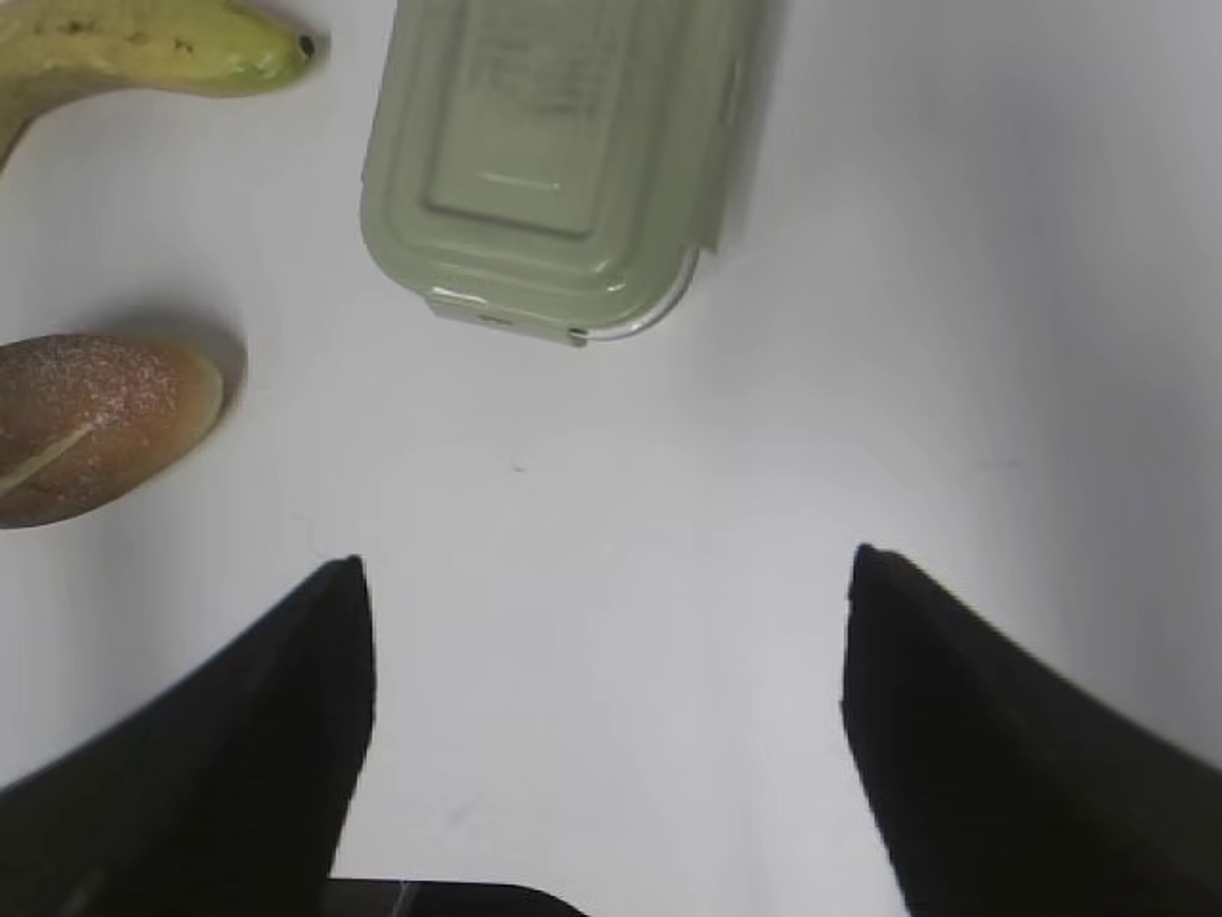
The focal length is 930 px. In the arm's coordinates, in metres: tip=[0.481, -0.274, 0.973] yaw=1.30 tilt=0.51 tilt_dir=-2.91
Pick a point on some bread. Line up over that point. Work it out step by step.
Bread: at (100, 411)
Going straight down, the gripper lands at: (744, 512)
Error right in the picture ≈ -0.208 m
Error up in the picture ≈ 0.032 m
Picture right, in the arm's axes = (cos(yaw), sin(yaw)) = (cos(1.30), sin(1.30)) = (0.267, 0.964)
Picture up, in the arm's axes = (-sin(yaw), cos(yaw)) = (-0.964, 0.267)
Move = error right × picture right + error up × picture up = -0.208 × (0.267, 0.964) + 0.032 × (-0.964, 0.267) = (-0.086, -0.192) m
Goal = tip + move = (0.481, -0.274) + (-0.086, -0.192) = (0.395, -0.466) m
Distance to move = √((-0.086)² + (-0.192)²) = 0.210 m
Already lined up (within 0.02 m)? 0.210 ≥ 0.02, so no
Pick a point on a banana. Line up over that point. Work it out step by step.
Banana: at (65, 48)
Going straight down, the gripper lands at: (744, 512)
Error right in the picture ≈ -0.237 m
Error up in the picture ≈ 0.162 m
Picture right, in the arm's axes = (cos(yaw), sin(yaw)) = (cos(1.30), sin(1.30)) = (0.267, 0.964)
Picture up, in the arm's axes = (-sin(yaw), cos(yaw)) = (-0.964, 0.267)
Move = error right × picture right + error up × picture up = -0.237 × (0.267, 0.964) + 0.162 × (-0.964, 0.267) = (-0.219, -0.185) m
Goal = tip + move = (0.481, -0.274) + (-0.219, -0.185) = (0.262, -0.459) m
Distance to move = √((-0.219)² + (-0.185)²) = 0.287 m
Already lined up (within 0.02 m)? 0.287 ≥ 0.02, so no
